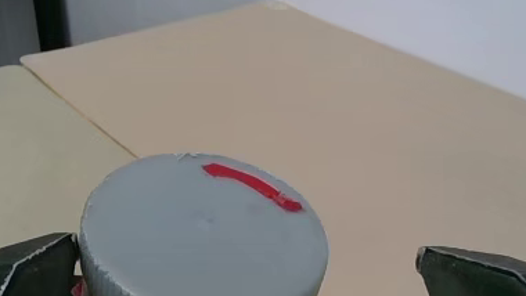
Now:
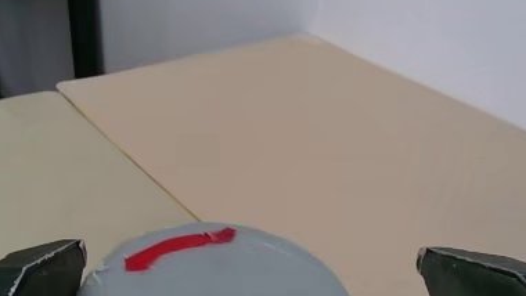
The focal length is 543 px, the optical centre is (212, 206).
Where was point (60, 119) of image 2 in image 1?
[26, 93]
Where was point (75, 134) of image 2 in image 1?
[42, 107]
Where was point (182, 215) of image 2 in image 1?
hidden
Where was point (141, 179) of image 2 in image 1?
[111, 147]
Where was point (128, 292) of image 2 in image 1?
moved
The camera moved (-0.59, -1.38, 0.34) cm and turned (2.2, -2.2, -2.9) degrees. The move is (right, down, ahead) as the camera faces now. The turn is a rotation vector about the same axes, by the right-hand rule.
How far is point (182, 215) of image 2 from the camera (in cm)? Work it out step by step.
In image 1: hidden, so can't triangulate
Depth ≈ 44.2 cm
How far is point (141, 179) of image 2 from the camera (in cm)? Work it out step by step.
In image 1: (111, 147)
Lens distortion: small
With the camera's turn undone = (111, 147) rotated by (-2.2, 2.2, 2.9) degrees = (135, 164)
Disparity in y = 164 − 179 = -15 px
Pixels from centre = 164 − 206 = -42 px
Depth = (focal length × move down − pixels from centre × move ahead) ÷ disparity = (543 × (-1.38) − (-42) × 0.34) ÷ (-15) = (-749.34 − (-14.28)) ÷ (-15) = -735.06 ÷ (-15) = 49.0 cm
